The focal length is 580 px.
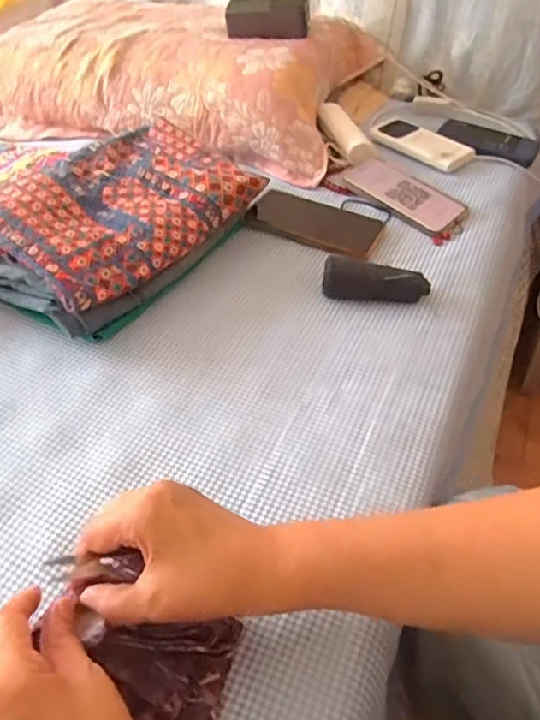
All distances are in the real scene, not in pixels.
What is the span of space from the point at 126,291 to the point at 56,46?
22.89 inches

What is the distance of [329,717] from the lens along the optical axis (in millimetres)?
400

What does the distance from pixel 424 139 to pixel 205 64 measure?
344mm

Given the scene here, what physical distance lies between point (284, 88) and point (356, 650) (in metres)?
0.69

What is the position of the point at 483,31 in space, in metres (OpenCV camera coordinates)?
(0.366, -0.563, 0.959)

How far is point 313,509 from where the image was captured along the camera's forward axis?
0.46m

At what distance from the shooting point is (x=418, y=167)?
2.618ft

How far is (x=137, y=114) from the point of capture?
0.84m

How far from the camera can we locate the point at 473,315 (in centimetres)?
62.0

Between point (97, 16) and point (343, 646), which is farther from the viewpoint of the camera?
point (97, 16)

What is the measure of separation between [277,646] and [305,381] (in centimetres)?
22.5

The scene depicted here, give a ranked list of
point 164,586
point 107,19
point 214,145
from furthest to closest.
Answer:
point 107,19, point 214,145, point 164,586

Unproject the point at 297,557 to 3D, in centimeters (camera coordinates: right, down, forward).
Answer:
(1.5, 11.0, 33.8)

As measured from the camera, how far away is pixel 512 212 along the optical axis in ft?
2.52

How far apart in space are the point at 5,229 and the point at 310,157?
1.402 ft

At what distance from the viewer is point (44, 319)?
57.0cm

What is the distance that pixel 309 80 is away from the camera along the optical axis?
828 mm

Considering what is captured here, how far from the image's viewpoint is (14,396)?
520 mm

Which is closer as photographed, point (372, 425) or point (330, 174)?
point (372, 425)

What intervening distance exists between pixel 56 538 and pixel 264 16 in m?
0.81

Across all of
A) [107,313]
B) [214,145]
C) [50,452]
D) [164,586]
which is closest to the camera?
[164,586]

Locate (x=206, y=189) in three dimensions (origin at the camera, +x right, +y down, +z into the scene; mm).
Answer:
(-72, -193, 634)

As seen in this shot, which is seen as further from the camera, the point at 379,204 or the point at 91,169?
the point at 379,204
